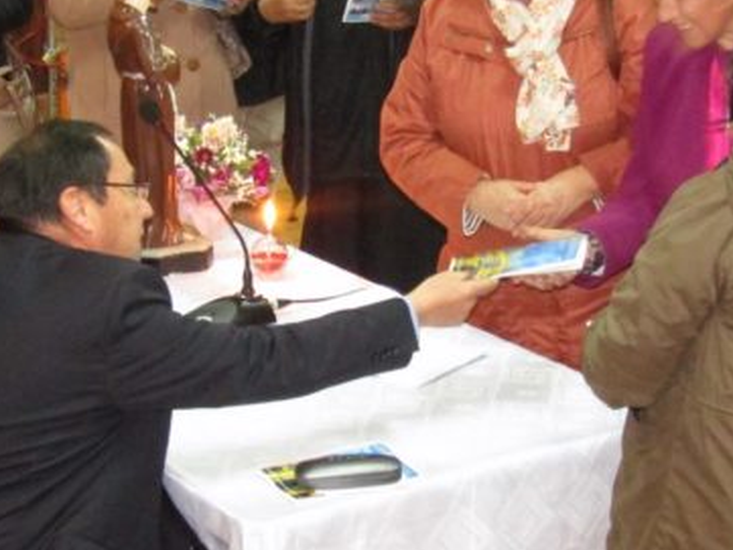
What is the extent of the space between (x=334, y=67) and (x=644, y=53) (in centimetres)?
124

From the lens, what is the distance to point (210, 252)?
3.37 meters

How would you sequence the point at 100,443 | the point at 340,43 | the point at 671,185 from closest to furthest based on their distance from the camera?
the point at 100,443 → the point at 671,185 → the point at 340,43

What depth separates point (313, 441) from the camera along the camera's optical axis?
102 inches

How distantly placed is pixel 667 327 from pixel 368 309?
1.85ft

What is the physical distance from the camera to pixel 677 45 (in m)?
2.77

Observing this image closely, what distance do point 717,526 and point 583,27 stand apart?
113 cm

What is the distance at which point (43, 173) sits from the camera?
7.88 feet

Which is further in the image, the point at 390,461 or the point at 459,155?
the point at 459,155

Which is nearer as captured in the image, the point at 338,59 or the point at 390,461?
the point at 390,461

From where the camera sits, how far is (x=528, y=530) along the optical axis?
2.50 metres

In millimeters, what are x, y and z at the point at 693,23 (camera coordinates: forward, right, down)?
(2716, 492, -379)

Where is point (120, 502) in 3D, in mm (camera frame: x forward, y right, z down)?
(2349, -323, 299)

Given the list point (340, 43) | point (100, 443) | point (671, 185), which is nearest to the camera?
point (100, 443)

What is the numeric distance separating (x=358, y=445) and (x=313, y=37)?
166cm

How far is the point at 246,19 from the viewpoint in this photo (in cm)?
433

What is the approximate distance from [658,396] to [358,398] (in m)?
0.67

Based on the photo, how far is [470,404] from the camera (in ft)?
8.81

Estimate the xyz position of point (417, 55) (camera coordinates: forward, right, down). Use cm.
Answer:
(318, 9, -39)

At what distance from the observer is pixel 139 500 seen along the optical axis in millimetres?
2373

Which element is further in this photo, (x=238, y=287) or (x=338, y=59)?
(x=338, y=59)

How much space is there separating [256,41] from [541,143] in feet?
5.04

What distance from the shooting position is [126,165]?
2513 mm
